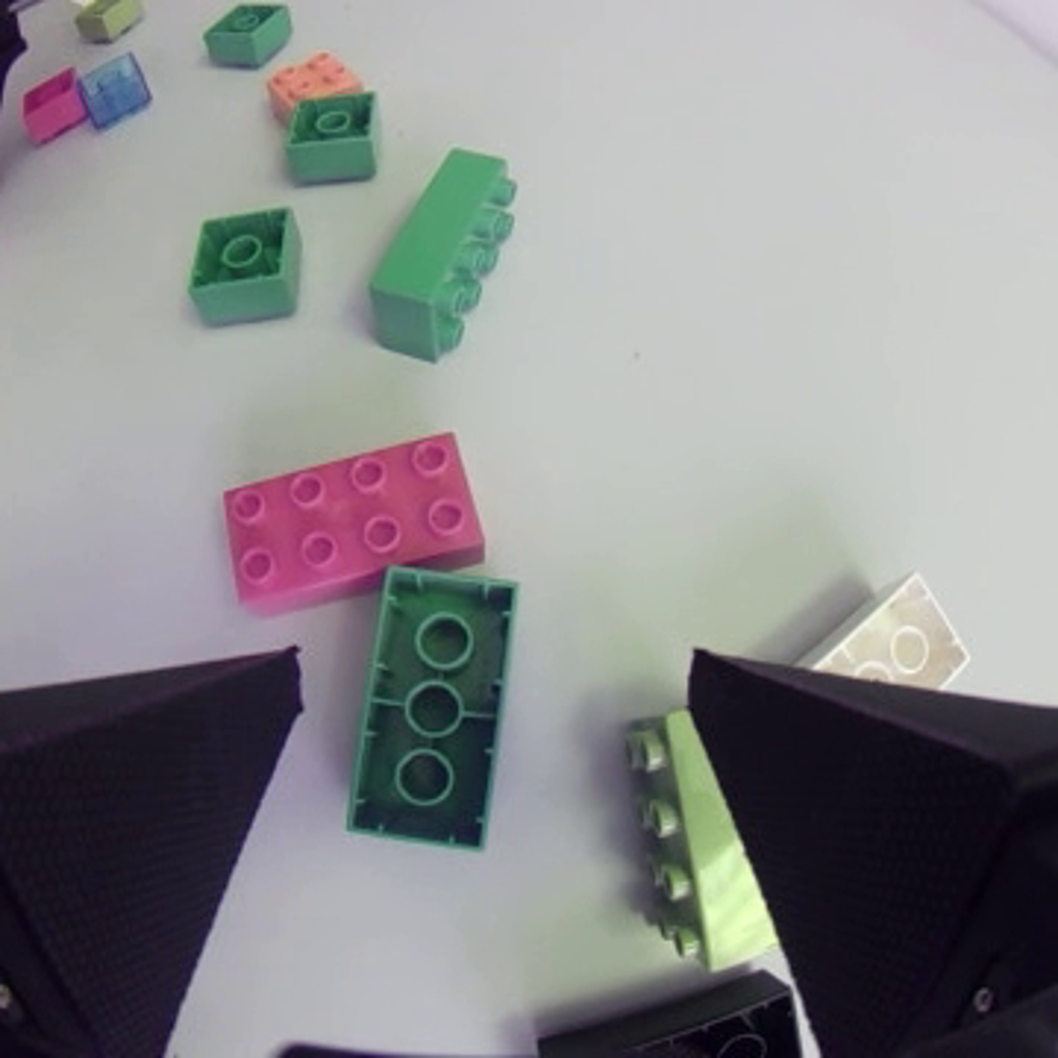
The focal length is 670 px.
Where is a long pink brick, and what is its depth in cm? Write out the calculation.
Pixel: (368, 512)
Opposite edges: (231, 556), (467, 495)
Span in pixels = √((467 - 231)² + (556 - 495)²) = 244 px
True span ≈ 6.1 cm
Depth = focal length · true span / span in pixels = 670 · 6.1 / 244 = 16.7 cm
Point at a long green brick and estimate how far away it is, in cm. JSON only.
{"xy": [709, 900], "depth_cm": 12.1}
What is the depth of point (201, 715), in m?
0.076
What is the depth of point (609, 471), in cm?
19.0
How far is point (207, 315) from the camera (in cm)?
19.4
